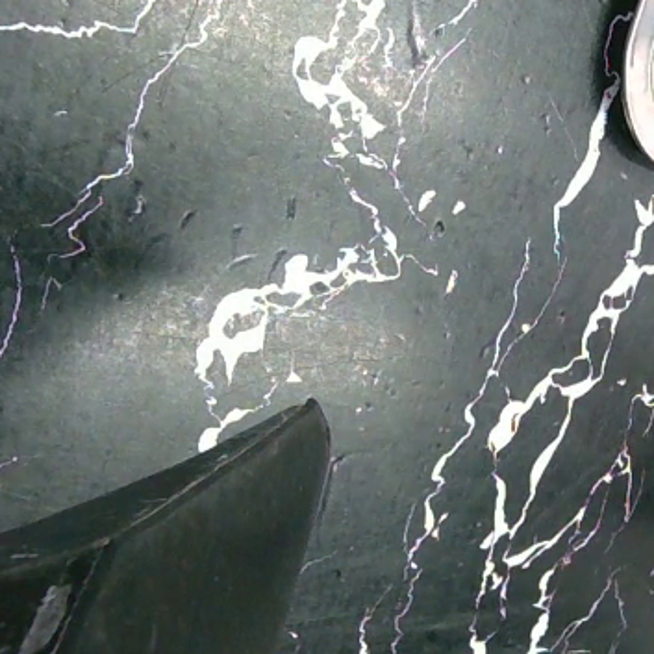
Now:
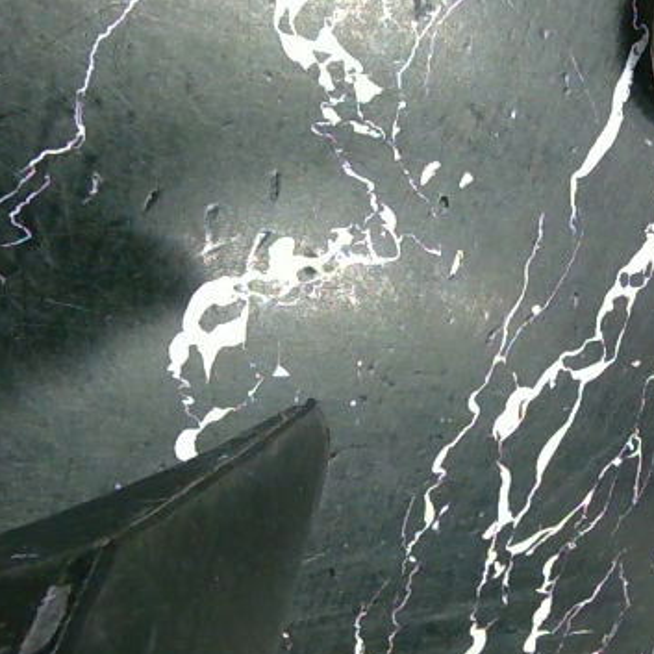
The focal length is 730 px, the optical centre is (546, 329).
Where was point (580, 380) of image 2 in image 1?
[569, 397]
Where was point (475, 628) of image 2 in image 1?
[474, 641]
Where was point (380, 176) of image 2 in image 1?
[383, 203]
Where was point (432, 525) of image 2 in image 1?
[432, 532]
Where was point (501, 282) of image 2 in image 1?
[492, 301]
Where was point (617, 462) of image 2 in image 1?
[608, 478]
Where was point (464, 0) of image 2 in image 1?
[454, 51]
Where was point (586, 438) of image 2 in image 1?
[577, 453]
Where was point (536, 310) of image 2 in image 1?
[525, 328]
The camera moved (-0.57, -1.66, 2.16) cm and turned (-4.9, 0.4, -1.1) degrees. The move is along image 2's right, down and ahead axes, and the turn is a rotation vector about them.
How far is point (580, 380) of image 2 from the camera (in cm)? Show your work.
Same point in image 1: (569, 397)
Lens distortion: small
Without the rotation = (569, 397) rotated by (4.9, -0.4, 1.1) degrees = (563, 335)
Disparity in y = 335 - 380 = -45 px
Pixels from centre = 335 - 329 = 6 px
Depth = (focal length · move down - pixels from centre · move ahead) / disparity = (730 · (-1.66) - 6 · 2.16) / (-45) = (-1211.8 - 12.96) / (-45) = -1224.76 / (-45) = 27.2 cm
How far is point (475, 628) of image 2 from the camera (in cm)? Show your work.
Same point in image 1: (474, 641)
Lens distortion: small
Without the rotation = (474, 641) rotated by (4.9, -0.4, 1.1) degrees = (466, 568)
Disparity in y = 568 - 628 = -60 px
Pixels from centre = 568 - 329 = 239 px
Depth = (focal length · move down - pixels from centre · move ahead) / disparity = (730 · (-1.66) - 239 · 2.16) / (-60) = (-1211.8 - 516.24) / (-60) = -1728.04 / (-60) = 28.8 cm
